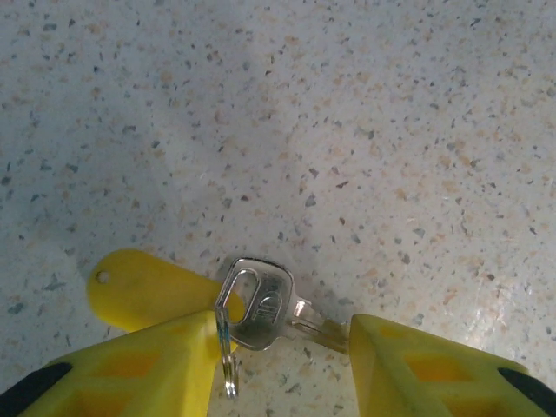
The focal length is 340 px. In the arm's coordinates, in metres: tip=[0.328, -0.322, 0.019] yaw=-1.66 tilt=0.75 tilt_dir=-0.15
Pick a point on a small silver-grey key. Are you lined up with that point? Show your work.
Small silver-grey key: pixel (261, 304)
Spot straight below the gripper: (281, 331)
Gap right in the image ≈ -0.006 m
Gap up in the image ≈ 0.008 m
Image right, in the arm's axes = (cos(yaw), sin(yaw)) = (cos(-1.66), sin(-1.66)) = (-0.089, -0.996)
Image up, in the arm's axes = (-sin(yaw), cos(yaw)) = (0.996, -0.089)
Move = gap right × image right + gap up × image up = -0.006 × (-0.089, -0.996) + 0.008 × (0.996, -0.089) = (0.009, 0.005) m
Target = tip + move = (0.328, -0.322) + (0.009, 0.005) = (0.337, -0.317) m
Distance to move = √(0.009² + 0.005²) = 0.010 m
Lined up (within 0.02 m)? 0.010 < 0.02, so yes
